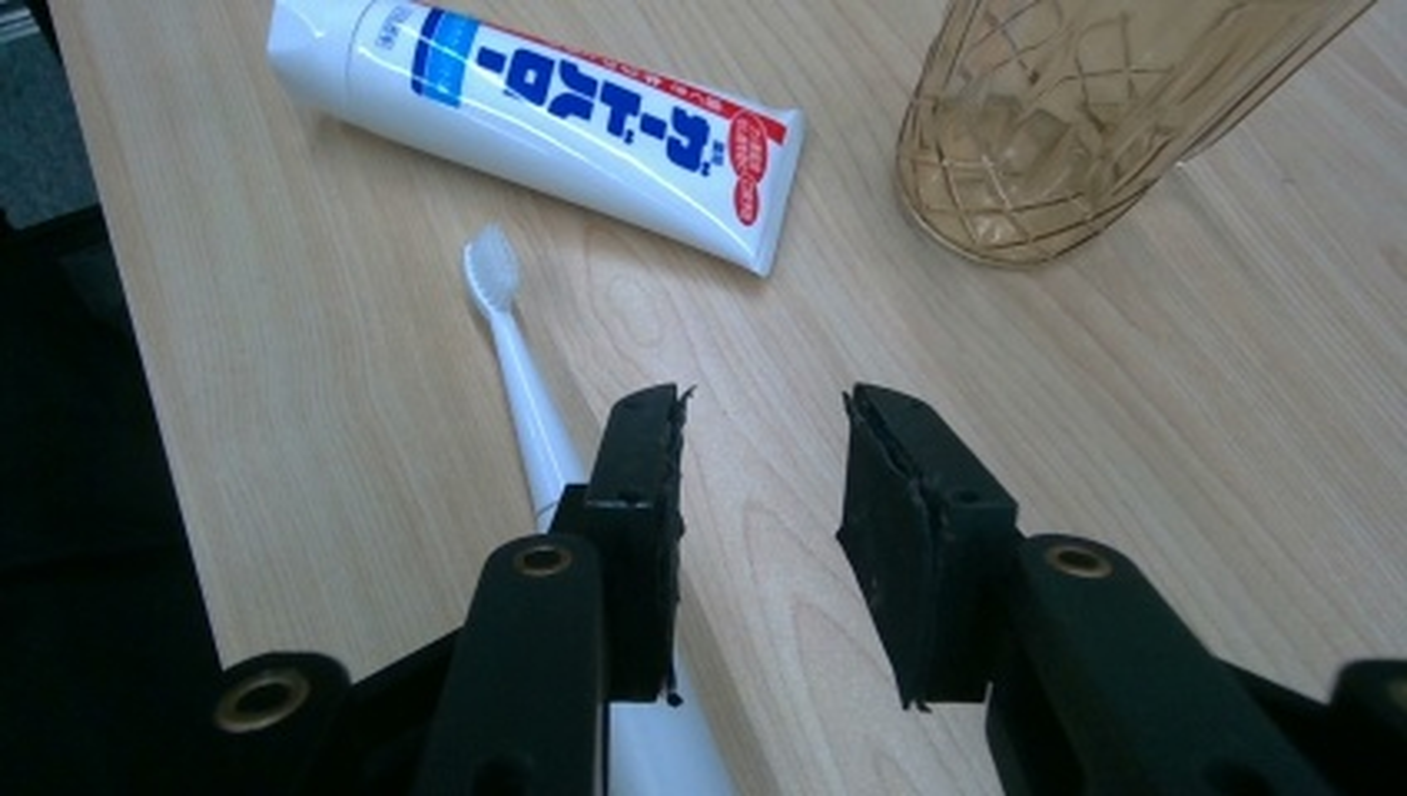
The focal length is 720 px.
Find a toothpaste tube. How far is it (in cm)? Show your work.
Location: (658, 150)
Endpoints: (270, 47), (787, 194)
Size in the image = sqrt((787 - 270)^2 + (194 - 47)^2) = 537 px
Actual size: about 15.2 cm
Distance = focal length * actual size / size in the image = 720 * 15.2 / 537 = 20.4 cm
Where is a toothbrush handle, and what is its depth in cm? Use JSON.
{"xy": [545, 442], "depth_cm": 19.3}
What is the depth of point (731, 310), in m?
0.213
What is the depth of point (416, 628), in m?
0.178
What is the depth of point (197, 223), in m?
0.217
